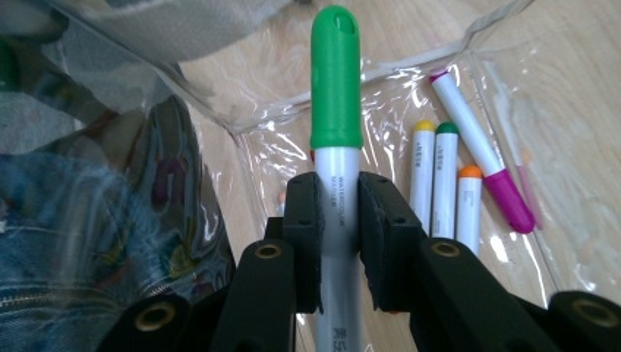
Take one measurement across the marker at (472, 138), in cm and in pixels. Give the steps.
True span ≈ 13.1 cm
Endpoints: (435, 75), (528, 233)
Span in pixels = √((528 − 435)² + (233 − 75)²) = 183 px
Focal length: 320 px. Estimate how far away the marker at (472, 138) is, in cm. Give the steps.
Distance from the camera = focal length × true span / span in pixels = 320 × 13.1 / 183 = 22.9 cm
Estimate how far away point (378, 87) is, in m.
0.254
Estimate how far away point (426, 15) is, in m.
0.259
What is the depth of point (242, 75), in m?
0.268
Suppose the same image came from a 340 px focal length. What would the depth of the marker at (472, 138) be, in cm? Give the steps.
Distance from the camera = focal length × true span / span in pixels = 340 × 13.1 / 183 = 24.3 cm
